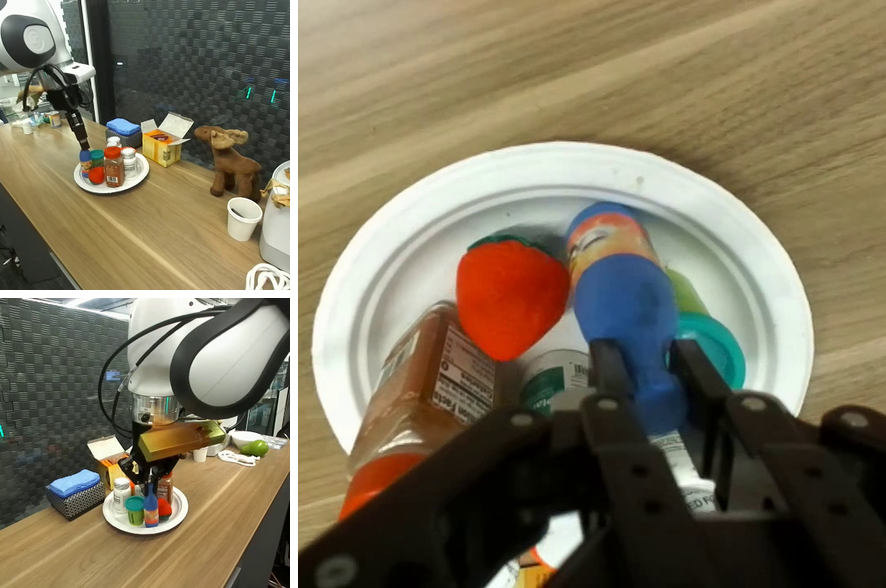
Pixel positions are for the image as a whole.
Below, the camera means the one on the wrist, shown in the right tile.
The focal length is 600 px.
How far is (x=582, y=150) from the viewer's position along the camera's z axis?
0.22 m

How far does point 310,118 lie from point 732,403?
0.19 metres

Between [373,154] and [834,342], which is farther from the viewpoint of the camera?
[834,342]

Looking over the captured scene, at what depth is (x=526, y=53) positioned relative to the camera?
0.22 metres

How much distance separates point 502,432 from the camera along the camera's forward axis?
11.4 cm

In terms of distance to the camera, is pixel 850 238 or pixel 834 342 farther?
pixel 834 342

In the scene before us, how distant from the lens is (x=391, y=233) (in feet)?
0.75

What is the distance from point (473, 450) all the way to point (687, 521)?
4.1cm

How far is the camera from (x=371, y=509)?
0.301 feet

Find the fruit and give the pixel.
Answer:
(511, 297)

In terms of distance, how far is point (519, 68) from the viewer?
0.22 m

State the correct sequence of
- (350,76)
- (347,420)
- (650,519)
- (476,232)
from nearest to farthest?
(650,519), (350,76), (476,232), (347,420)

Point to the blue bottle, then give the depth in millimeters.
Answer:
(628, 303), 177 millimeters

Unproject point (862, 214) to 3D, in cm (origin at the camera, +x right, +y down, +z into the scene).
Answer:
(11.1, -3.3, 26.0)

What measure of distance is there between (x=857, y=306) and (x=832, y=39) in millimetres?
117

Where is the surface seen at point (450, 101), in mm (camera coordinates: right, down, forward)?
(-54, -74, 225)

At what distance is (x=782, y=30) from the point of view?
22.2 centimetres

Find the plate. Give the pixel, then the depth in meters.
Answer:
[552, 167], 0.219 meters

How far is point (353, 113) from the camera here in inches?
8.82

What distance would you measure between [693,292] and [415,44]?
0.15m
